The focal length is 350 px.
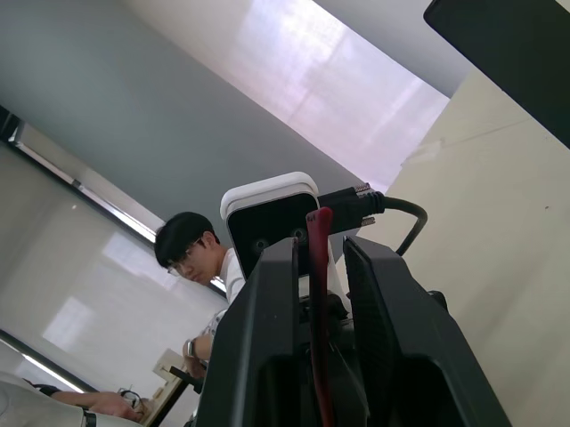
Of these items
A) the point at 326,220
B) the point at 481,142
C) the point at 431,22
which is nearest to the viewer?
the point at 326,220

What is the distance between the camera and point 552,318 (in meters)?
0.213

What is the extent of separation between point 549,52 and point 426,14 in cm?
6.3

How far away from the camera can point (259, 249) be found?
167 millimetres

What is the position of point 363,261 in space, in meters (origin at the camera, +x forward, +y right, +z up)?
(0.079, 0.017, -0.011)

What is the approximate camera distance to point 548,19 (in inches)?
6.39

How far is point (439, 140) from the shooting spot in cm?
59.3

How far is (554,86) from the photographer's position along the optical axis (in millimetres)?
169

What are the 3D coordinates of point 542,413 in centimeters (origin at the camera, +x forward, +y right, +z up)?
(18.5, 13.6, -10.7)

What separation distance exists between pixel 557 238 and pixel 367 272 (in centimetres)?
24.6

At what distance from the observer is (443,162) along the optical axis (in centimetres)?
51.8

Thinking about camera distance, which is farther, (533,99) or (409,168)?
(409,168)

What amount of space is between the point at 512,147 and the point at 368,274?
387 mm

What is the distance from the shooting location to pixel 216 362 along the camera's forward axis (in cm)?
6.1

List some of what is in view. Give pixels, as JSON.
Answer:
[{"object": "person", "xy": [191, 254]}, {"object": "strap", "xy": [319, 294]}]

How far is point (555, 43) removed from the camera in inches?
6.50

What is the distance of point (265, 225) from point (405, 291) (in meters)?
0.100

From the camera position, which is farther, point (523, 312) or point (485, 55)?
point (523, 312)
